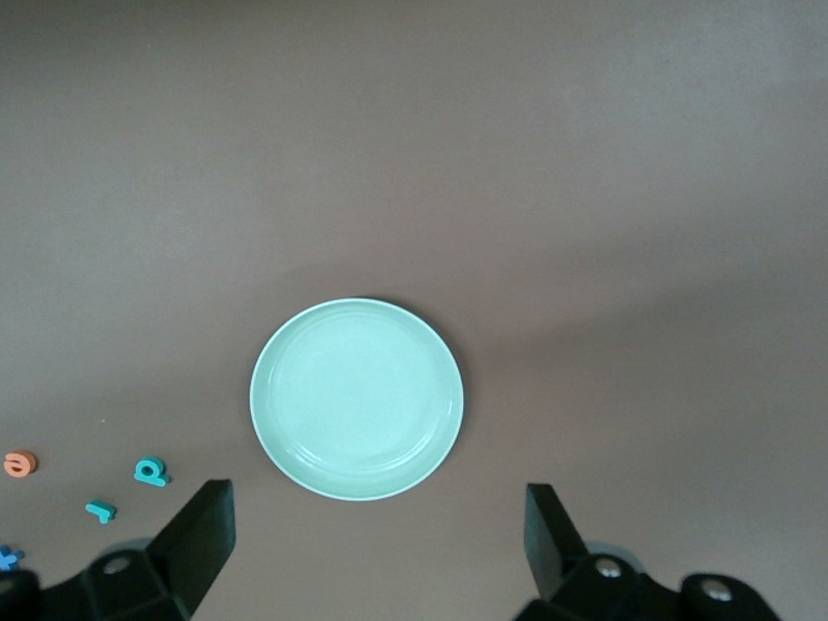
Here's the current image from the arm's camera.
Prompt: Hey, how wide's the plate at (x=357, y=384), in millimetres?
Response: 199 millimetres.

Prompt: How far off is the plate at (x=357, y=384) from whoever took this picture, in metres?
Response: 0.485 metres.

